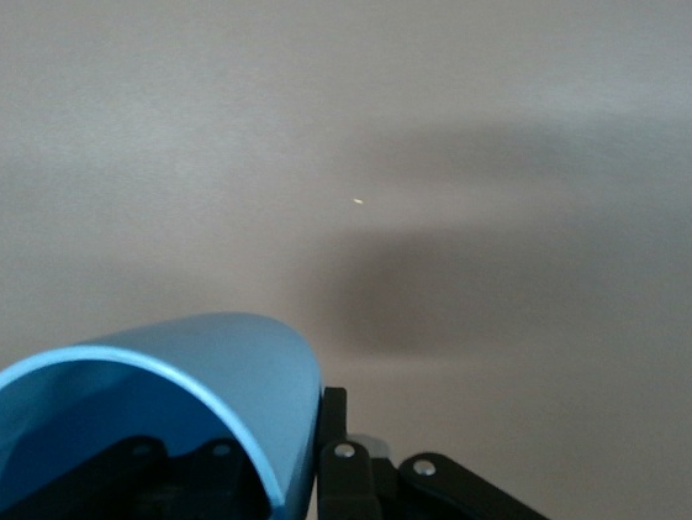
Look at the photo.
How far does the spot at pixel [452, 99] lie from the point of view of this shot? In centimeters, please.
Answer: Looks like 26.6 centimeters.
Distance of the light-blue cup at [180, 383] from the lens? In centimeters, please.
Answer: It's roughly 9.8 centimeters from the lens.
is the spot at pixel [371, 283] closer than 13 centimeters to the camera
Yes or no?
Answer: no
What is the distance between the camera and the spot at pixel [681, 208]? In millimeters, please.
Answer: The camera is 276 millimeters from the spot at pixel [681, 208].
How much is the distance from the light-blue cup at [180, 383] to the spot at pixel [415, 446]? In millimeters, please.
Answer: About 250 millimeters, straight-line.
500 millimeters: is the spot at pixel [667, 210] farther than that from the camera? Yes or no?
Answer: no
